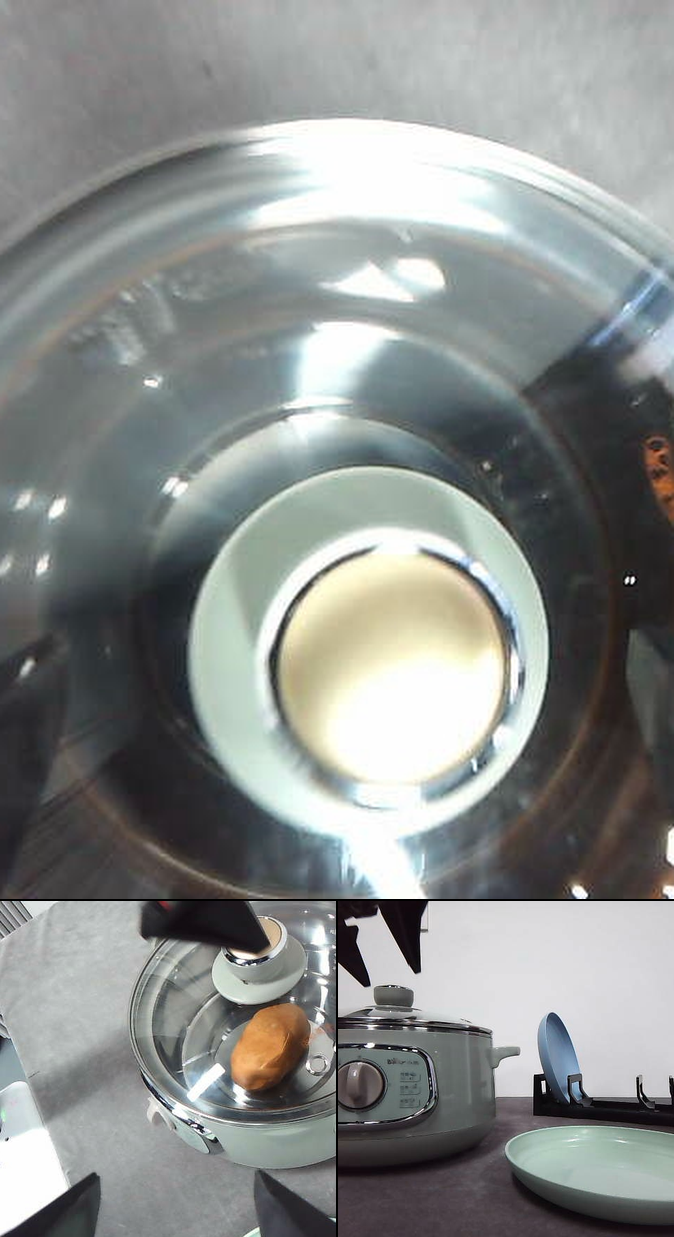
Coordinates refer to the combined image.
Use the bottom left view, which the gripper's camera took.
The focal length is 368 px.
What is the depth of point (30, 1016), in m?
0.586
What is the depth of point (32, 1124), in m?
0.497
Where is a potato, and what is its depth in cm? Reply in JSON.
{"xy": [270, 1046], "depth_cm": 32.7}
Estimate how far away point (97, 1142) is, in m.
0.457
